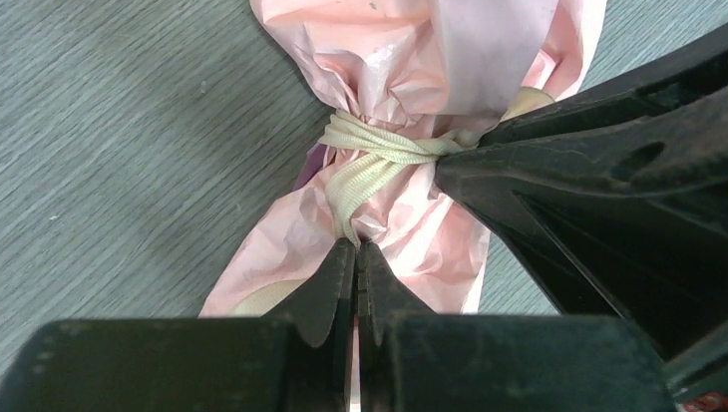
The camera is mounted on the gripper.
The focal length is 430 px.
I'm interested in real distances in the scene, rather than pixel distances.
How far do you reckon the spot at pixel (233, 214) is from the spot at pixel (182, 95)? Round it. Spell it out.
five centimetres

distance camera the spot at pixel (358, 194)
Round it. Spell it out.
fourteen centimetres

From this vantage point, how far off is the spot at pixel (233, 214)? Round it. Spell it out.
seventeen centimetres

